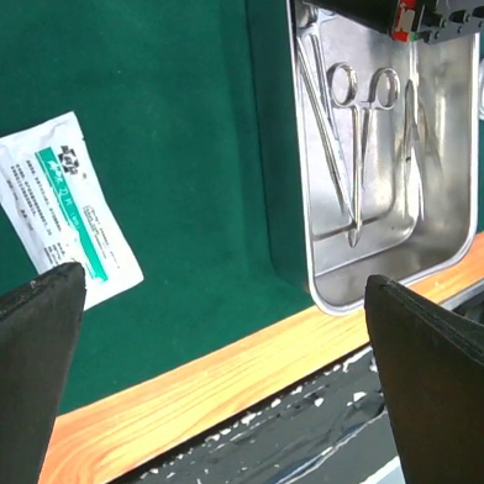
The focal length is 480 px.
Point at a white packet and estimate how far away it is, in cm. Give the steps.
Location: (40, 173)
Edge pixels: (23, 131), (95, 302)
Size in the image = sqrt((95 - 23)**2 + (302 - 131)**2) = 186 px
True size ~ 9.1 cm
Depth = focal length * true size / size in the image = 480 * 9.1 / 186 = 23.5 cm
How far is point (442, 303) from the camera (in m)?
0.423
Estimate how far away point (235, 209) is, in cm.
28.5
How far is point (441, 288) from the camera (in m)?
0.418
